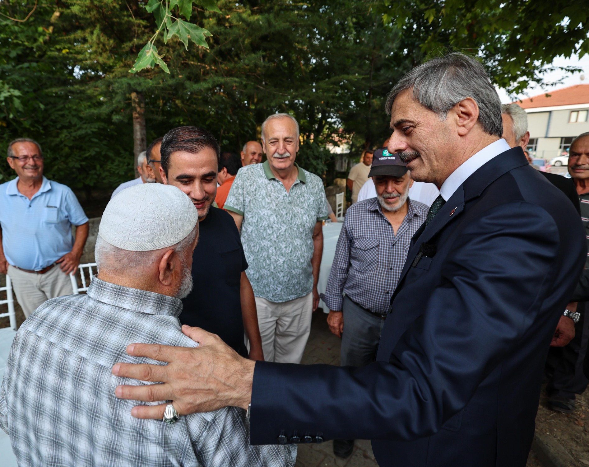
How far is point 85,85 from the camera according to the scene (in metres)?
5.52

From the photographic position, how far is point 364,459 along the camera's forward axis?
9.09 ft

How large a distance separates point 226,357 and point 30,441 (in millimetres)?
745

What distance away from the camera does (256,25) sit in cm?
532

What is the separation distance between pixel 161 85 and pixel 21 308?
4.12 meters

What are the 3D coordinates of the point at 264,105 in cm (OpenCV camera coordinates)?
(-57, -241, 624)

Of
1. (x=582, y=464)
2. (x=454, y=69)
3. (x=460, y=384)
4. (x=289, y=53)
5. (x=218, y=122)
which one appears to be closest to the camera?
(x=460, y=384)

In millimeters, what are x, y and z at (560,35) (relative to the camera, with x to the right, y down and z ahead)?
(2669, -1982, 3325)

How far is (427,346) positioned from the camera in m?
0.88

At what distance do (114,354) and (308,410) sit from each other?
0.58 m

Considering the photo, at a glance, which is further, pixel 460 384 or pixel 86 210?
pixel 86 210

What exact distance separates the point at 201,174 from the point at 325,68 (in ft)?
19.9

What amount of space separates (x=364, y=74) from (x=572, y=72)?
207 inches

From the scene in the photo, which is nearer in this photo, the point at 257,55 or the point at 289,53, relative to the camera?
the point at 257,55

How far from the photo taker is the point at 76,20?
550 cm

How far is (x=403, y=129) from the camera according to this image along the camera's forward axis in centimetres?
133

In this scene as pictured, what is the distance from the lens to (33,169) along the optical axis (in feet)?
11.7

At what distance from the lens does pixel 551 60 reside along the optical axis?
3.63 metres

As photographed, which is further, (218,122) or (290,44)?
(218,122)

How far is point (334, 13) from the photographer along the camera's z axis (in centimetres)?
608

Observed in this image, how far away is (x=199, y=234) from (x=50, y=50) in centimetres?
646

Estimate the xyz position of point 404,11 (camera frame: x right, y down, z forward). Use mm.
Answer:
(1447, -2923, 4355)

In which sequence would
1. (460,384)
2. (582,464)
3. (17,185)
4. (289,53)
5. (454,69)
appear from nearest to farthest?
(460,384)
(454,69)
(582,464)
(17,185)
(289,53)
